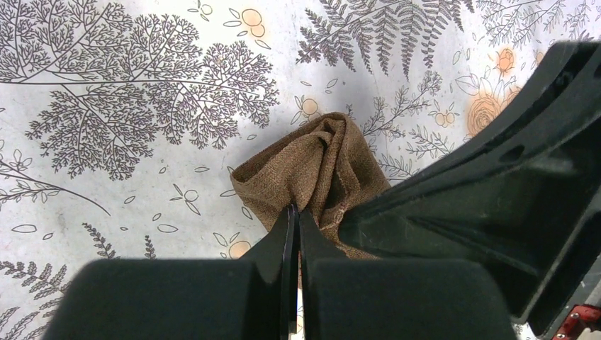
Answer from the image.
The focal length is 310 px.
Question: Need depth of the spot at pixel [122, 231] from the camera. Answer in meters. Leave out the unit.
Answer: 0.152

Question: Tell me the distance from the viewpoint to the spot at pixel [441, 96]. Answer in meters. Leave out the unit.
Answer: 0.225

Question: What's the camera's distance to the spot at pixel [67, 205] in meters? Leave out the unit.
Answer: 0.143

